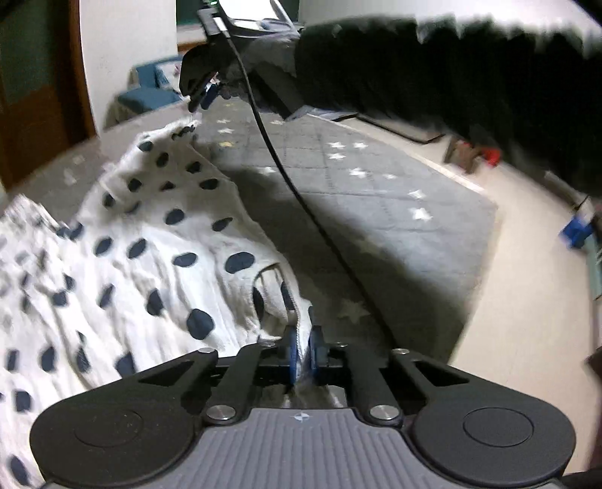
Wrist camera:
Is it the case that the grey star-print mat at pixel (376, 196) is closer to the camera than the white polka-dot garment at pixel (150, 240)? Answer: No.
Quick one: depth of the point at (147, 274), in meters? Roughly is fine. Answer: 0.19
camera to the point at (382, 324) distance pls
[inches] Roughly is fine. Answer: 7
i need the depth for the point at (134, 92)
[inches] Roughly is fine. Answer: 51
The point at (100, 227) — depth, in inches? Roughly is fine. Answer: 9
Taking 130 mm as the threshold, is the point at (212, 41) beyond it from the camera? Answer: Yes.
